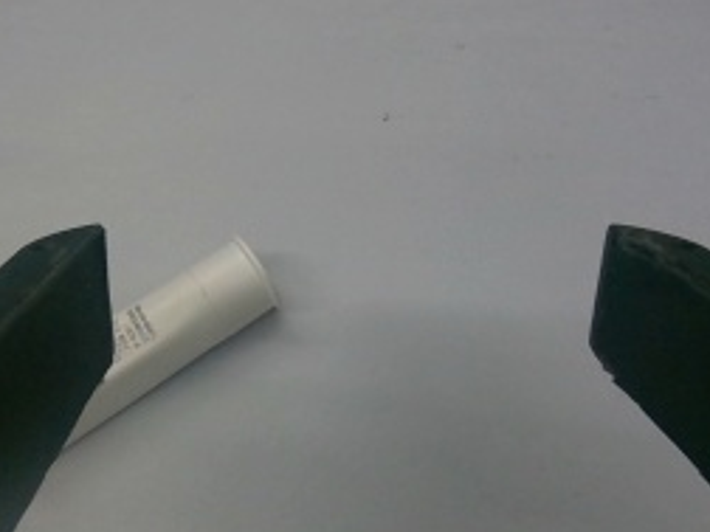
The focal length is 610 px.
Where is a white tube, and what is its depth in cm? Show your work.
Position in the image: (184, 327)
Edges: (133, 307), (177, 372)
Size in the image = sqrt((177 - 133)^2 + (372 - 307)^2) = 78 px
True size ≈ 2.3 cm
Distance from the camera = focal length * true size / size in the image = 610 * 2.3 / 78 = 18.0 cm
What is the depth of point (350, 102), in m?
0.248
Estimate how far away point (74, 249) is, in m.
0.085
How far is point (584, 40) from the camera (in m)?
0.249
